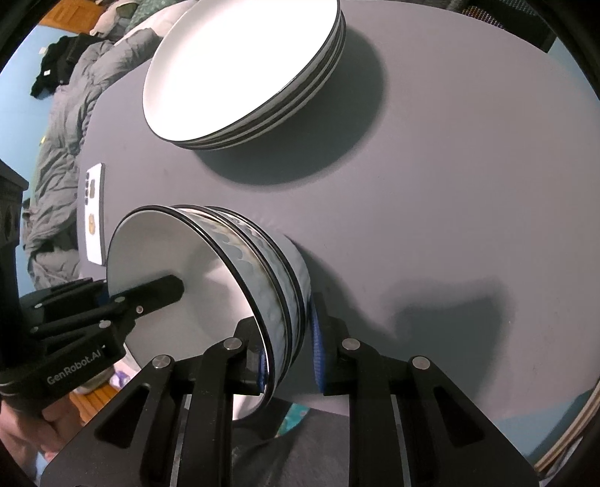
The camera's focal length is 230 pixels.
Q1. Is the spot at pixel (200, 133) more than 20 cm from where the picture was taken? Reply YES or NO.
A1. NO

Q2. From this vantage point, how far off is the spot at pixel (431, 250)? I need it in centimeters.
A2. ~13.7 cm

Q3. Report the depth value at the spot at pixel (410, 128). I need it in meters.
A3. ~0.132 m

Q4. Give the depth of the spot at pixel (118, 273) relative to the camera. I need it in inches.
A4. ~4.2 in

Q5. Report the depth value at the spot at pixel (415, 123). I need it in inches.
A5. ~5.1 in

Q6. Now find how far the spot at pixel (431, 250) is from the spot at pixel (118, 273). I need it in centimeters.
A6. ~19.5 cm

